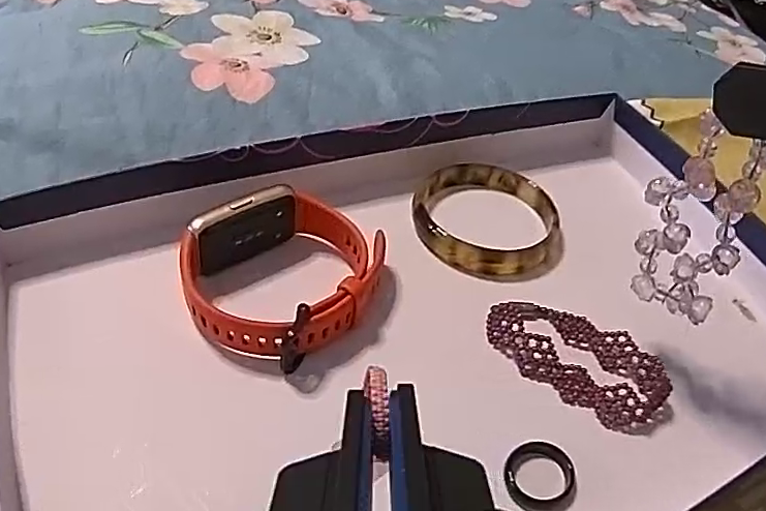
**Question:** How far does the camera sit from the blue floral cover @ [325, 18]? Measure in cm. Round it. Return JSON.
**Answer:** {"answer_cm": 57}

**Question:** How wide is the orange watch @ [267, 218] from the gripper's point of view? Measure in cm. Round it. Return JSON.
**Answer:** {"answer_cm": 7}

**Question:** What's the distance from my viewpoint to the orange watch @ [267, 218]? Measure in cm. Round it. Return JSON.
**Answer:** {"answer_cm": 23}

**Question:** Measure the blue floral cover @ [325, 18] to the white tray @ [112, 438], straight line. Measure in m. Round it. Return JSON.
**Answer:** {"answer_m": 0.48}

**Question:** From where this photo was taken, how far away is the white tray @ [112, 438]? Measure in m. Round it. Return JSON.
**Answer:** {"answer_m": 0.18}

